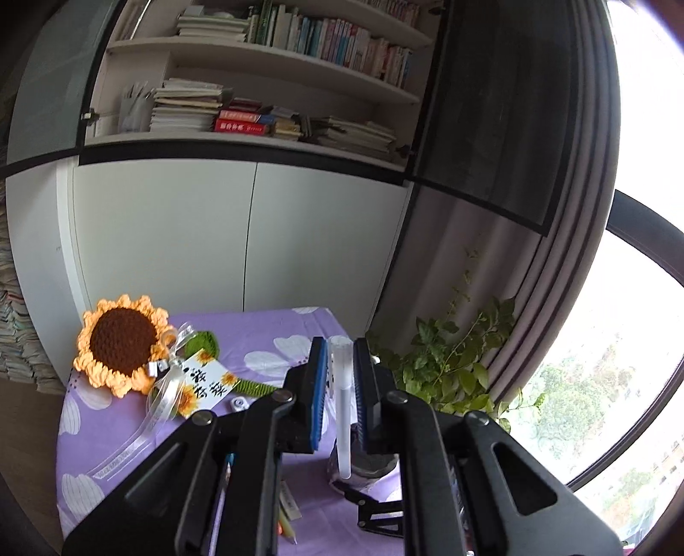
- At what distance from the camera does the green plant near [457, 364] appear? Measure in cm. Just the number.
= 71.0
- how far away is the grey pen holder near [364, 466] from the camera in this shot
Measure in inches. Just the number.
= 8.7
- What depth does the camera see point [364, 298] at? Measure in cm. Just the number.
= 104.2
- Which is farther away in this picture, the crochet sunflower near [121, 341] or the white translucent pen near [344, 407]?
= crochet sunflower
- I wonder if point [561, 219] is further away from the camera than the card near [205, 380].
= Yes
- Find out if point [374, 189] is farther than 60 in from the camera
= No
